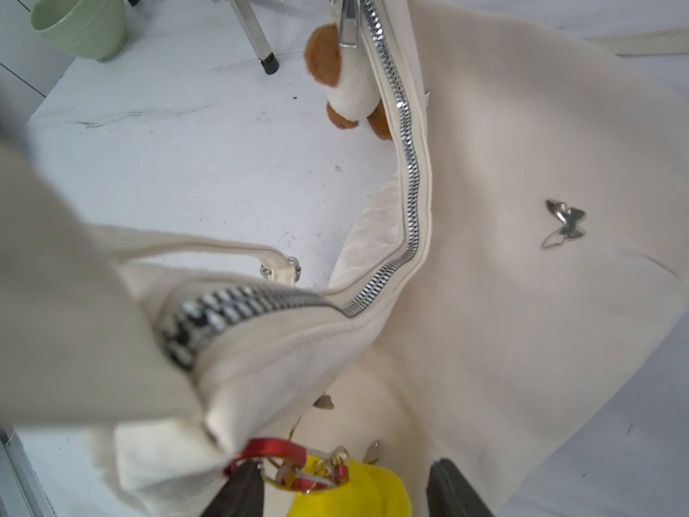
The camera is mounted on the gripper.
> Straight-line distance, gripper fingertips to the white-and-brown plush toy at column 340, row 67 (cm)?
19.6
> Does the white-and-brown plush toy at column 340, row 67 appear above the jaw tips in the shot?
yes
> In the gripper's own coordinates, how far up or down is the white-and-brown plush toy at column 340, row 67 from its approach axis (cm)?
up by 11.2
